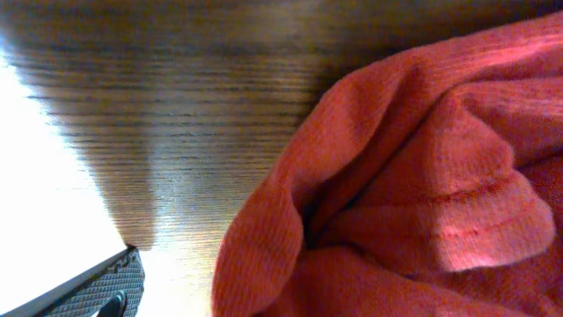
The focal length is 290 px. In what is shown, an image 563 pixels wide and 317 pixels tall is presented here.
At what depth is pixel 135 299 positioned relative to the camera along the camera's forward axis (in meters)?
0.090

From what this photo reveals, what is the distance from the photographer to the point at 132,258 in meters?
0.088

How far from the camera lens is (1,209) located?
0.242ft

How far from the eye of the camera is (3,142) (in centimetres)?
5.9

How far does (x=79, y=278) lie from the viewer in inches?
2.75

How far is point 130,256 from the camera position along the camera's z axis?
8.7 centimetres

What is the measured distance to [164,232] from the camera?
9.2 centimetres

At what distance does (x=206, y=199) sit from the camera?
0.272 feet
